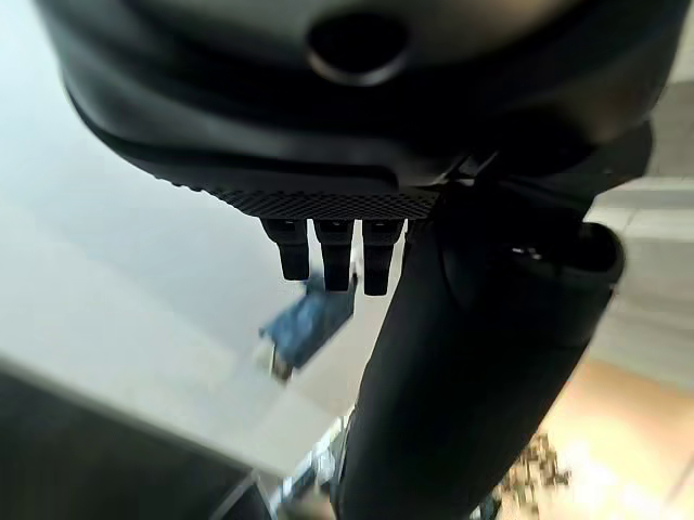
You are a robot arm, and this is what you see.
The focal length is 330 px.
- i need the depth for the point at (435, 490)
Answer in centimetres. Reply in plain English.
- The image puts the point at (435, 490) at a depth of 7.6 cm.
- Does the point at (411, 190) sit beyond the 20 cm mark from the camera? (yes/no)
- No
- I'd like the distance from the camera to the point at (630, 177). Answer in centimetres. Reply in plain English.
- The point at (630, 177) appears at a camera distance of 5.6 cm.
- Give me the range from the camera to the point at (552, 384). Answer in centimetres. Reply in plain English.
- Seen from the camera, the point at (552, 384) lies at a depth of 6.2 cm.
